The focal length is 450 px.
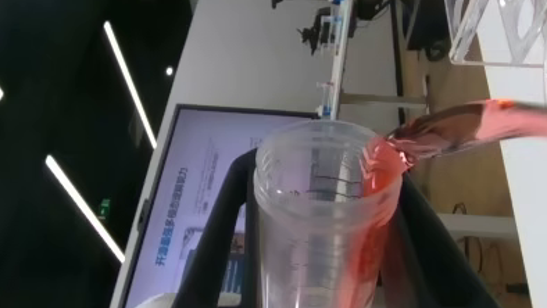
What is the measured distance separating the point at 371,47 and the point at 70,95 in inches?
120.66

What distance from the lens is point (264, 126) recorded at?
3.49 meters

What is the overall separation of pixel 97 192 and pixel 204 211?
7.745ft

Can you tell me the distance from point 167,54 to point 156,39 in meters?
0.24

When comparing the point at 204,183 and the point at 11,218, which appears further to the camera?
the point at 11,218

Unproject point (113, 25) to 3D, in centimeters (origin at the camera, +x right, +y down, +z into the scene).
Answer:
(-182.6, -145.6, 523.3)

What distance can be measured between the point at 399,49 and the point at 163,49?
9.035 ft

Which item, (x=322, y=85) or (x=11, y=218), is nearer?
(x=322, y=85)

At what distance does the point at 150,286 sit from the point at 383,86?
275.8cm

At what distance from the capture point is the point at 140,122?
564.2 centimetres

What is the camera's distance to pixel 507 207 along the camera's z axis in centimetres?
186.1

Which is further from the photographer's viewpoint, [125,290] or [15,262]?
[15,262]

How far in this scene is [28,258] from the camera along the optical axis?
4127 millimetres

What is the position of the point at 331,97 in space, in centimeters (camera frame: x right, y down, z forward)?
(37.9, -36.4, 297.6)

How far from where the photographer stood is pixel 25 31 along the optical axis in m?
4.09

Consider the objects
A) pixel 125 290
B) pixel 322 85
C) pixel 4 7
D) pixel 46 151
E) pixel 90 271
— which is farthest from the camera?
pixel 90 271

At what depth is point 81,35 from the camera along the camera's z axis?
466.5 centimetres

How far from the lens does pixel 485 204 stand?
2.09m

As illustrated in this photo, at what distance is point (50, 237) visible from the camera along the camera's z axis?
4.36 m

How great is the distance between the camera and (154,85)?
219.86 inches

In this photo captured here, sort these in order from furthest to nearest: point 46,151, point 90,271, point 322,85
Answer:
point 90,271
point 46,151
point 322,85

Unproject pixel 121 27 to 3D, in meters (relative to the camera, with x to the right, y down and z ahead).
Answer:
(-1.758, -1.462, 5.312)

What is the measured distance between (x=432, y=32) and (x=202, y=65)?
82.20 inches
